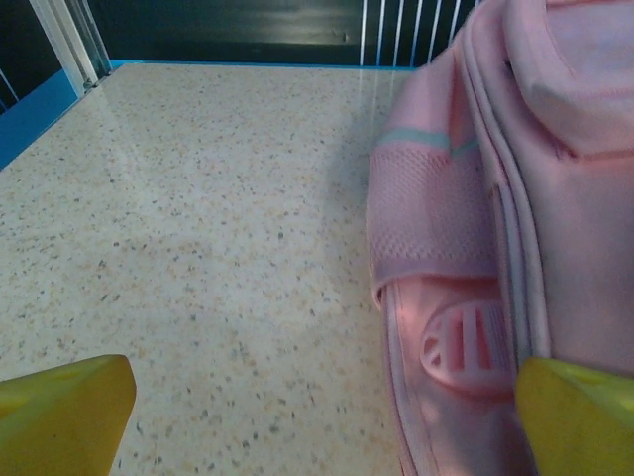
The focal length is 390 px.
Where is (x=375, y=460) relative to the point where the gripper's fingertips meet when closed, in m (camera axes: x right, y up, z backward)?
(0.021, -0.052, -0.055)

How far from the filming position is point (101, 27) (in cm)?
43.6

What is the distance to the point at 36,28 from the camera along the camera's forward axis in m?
0.398

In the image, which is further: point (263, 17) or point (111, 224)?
point (263, 17)

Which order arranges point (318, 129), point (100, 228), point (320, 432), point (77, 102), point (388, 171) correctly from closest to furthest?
point (320, 432), point (388, 171), point (100, 228), point (318, 129), point (77, 102)

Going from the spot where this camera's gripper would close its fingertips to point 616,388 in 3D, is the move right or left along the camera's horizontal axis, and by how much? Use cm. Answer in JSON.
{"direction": "right", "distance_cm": 5.6}

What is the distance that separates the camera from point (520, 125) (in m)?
0.145

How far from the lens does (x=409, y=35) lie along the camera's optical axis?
40.4 centimetres

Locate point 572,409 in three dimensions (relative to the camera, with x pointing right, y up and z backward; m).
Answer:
(0.049, -0.033, -0.074)

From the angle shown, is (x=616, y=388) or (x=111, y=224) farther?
(x=111, y=224)

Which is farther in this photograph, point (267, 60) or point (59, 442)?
point (267, 60)

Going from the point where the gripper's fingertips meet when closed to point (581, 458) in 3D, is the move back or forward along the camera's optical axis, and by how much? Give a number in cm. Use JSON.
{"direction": "back", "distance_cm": 2.2}

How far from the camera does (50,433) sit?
6.8 cm

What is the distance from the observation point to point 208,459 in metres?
0.149

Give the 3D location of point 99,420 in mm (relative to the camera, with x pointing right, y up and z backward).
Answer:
(-47, -39, -82)

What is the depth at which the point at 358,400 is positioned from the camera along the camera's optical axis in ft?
0.538

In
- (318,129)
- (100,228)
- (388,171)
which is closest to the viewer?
(388,171)

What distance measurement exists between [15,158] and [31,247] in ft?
0.399

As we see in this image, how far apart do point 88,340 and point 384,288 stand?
0.478 ft

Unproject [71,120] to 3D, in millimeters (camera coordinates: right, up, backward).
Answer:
(-220, 105, -342)

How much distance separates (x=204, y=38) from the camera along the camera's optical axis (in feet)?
1.418

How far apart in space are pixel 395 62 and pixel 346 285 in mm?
317

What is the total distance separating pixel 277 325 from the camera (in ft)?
0.624

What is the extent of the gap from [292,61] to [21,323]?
36.6 centimetres

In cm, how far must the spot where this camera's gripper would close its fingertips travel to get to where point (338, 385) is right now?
8.2

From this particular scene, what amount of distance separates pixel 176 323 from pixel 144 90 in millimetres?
286

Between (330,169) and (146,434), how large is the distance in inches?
7.73
